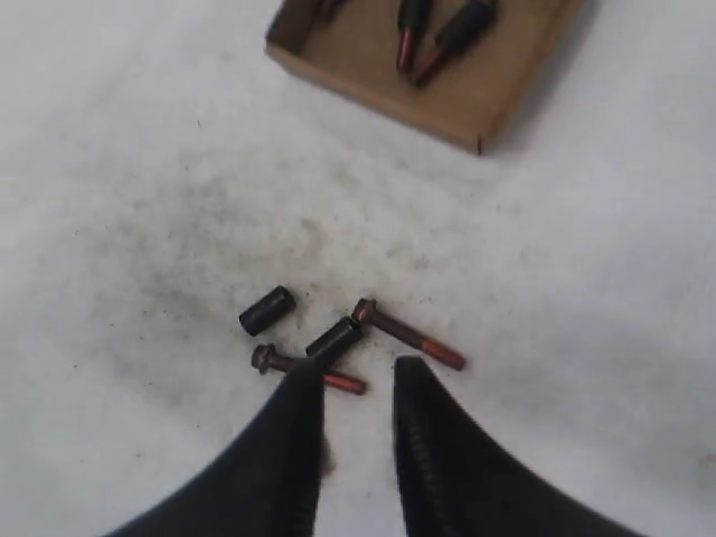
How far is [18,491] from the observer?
0.389 m

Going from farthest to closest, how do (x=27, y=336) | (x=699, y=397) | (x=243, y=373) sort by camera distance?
(x=27, y=336) > (x=243, y=373) > (x=699, y=397)

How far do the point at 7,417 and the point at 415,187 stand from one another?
1.095ft

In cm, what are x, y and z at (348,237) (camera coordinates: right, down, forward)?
(-0.7, -0.4, 35.9)

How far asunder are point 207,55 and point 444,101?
17.2 cm

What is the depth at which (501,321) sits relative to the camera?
0.335 metres

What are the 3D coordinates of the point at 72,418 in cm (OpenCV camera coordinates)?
(-20.0, 12.2, 38.5)

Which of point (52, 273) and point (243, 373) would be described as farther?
point (52, 273)

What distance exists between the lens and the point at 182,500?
66 mm

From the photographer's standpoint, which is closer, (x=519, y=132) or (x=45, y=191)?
(x=519, y=132)

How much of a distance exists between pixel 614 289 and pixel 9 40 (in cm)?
47.1

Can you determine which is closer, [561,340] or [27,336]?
[561,340]

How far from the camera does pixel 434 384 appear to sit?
10.2 cm

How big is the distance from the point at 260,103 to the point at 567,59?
0.203m

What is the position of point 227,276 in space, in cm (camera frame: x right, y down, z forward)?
(-9.0, 2.3, 37.3)

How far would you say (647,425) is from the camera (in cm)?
31.4

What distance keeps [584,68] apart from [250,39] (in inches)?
8.79

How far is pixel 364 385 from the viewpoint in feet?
1.125

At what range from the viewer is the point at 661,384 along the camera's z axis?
0.315m

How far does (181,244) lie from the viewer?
382 millimetres

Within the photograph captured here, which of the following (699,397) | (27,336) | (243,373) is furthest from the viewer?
(27,336)

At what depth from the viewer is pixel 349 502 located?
13.52 inches

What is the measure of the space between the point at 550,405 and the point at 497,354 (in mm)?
42
